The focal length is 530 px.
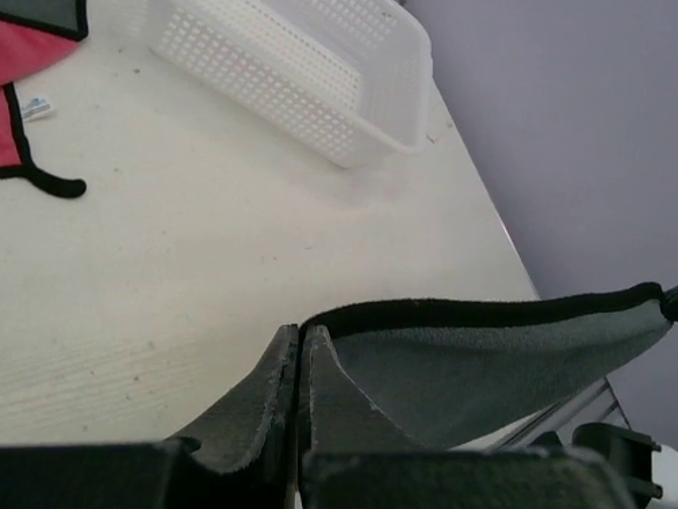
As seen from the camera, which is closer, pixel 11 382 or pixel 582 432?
pixel 11 382

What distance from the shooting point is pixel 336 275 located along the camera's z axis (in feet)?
1.90

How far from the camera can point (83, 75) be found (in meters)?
0.49

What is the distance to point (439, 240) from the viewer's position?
71.9 centimetres

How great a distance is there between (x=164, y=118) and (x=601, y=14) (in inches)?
24.94

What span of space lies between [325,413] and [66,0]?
56.6 cm

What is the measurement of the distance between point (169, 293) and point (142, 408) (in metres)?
0.10

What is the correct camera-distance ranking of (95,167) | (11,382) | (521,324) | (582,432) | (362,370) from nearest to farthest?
(362,370), (521,324), (11,382), (95,167), (582,432)

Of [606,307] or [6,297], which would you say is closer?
[606,307]

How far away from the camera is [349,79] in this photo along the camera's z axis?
736mm

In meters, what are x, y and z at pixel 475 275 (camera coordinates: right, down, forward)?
(0.190, 0.029, 0.738)

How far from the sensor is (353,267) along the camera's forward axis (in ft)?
1.97

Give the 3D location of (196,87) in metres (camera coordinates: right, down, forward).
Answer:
(-0.155, -0.182, 0.567)

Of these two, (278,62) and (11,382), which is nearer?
(11,382)

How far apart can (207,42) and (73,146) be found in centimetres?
16.1

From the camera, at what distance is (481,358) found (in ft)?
0.69

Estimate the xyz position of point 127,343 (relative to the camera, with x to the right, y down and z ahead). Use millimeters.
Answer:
(-167, 70, 417)

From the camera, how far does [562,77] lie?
0.80m

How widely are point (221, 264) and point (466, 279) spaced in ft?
1.19

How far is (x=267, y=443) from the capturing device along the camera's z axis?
0.07 metres

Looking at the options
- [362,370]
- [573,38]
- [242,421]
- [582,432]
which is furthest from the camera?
[573,38]

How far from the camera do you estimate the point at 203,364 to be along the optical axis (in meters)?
0.45

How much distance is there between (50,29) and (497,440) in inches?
25.27
